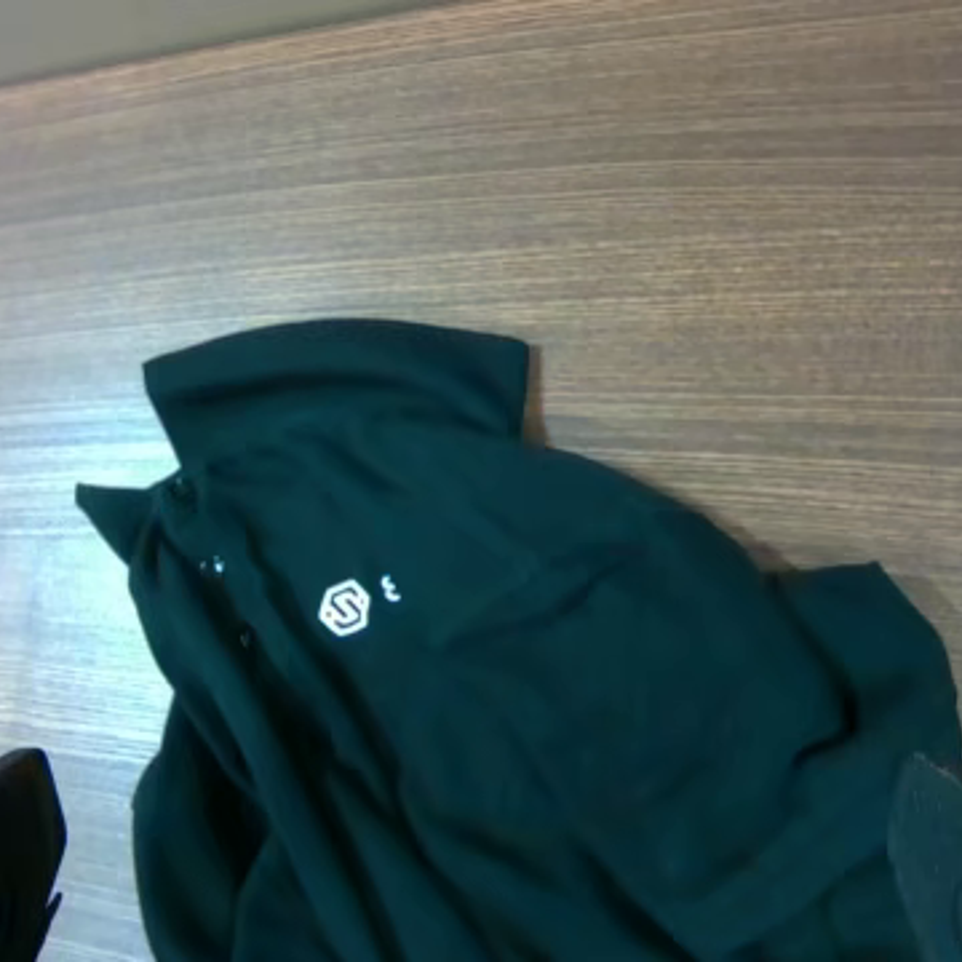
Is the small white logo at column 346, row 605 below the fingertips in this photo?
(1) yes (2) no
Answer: 2
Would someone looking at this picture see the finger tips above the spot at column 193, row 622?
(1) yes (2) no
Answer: 2
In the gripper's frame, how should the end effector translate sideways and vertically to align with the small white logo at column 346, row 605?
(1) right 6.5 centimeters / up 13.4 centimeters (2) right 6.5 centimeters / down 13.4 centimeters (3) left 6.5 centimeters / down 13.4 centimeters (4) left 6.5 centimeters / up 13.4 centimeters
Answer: 3
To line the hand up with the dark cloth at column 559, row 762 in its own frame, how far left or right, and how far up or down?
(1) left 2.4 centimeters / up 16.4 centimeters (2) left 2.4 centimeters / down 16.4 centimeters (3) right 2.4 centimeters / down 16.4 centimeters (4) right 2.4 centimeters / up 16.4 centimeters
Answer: 3
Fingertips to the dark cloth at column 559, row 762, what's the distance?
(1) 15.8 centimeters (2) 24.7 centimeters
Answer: 2
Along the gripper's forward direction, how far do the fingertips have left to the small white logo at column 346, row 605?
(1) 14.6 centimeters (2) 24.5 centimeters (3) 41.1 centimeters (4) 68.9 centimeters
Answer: 2
